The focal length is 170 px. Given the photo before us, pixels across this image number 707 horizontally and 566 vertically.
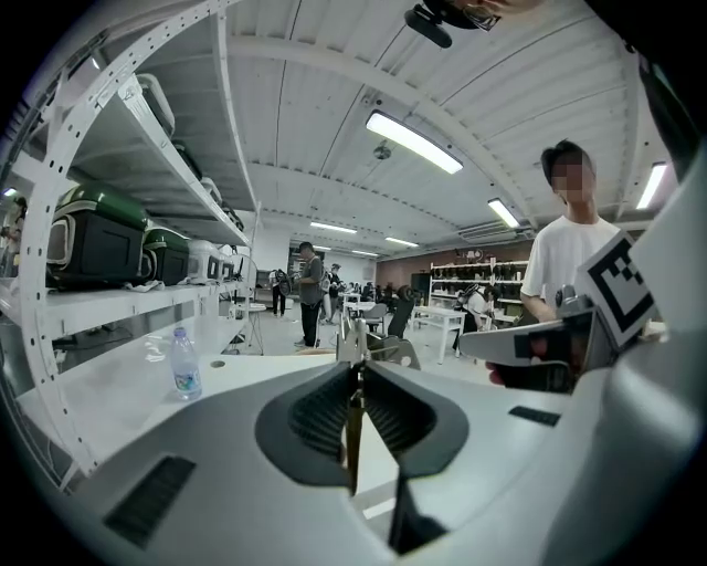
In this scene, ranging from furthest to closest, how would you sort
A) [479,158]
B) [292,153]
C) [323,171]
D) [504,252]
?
1. [504,252]
2. [323,171]
3. [292,153]
4. [479,158]

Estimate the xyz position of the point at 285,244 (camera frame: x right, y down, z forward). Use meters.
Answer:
(-1.900, -1.087, 4.388)

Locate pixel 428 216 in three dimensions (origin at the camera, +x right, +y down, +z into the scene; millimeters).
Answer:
(1707, -1565, 3513)

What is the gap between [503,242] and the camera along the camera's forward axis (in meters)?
3.436

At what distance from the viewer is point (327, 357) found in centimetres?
71.1

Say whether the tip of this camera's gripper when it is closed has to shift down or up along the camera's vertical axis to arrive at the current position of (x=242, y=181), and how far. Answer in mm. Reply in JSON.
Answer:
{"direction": "up", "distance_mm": 854}

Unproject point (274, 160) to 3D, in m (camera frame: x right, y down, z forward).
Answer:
(-1.187, -1.844, 2.029)

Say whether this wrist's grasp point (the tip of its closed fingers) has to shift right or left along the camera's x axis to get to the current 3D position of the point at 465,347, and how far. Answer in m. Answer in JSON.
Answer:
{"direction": "right", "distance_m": 0.101}

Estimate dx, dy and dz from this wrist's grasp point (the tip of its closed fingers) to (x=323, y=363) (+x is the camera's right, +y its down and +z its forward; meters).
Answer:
(-0.136, 0.278, 0.543)

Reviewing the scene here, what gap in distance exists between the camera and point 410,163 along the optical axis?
6.463 ft

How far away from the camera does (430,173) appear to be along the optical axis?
6.902ft

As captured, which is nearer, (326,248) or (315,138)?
(315,138)

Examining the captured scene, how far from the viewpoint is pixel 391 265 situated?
522.5 cm

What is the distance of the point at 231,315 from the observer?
135.2 cm

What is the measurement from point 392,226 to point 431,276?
1.838 meters

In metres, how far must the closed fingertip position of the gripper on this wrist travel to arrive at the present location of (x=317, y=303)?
2.305

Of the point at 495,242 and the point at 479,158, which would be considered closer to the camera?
the point at 479,158

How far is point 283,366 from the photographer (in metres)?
0.585

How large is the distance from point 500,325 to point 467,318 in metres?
1.662

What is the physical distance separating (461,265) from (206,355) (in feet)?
16.651

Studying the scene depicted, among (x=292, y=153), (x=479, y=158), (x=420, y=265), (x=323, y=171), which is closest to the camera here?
(x=479, y=158)

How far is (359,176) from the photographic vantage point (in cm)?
243.4

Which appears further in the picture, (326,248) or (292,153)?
(326,248)

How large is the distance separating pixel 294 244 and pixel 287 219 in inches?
31.28

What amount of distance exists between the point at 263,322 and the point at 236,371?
11.181 ft

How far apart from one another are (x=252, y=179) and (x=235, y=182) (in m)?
1.927

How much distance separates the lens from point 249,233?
3.765m
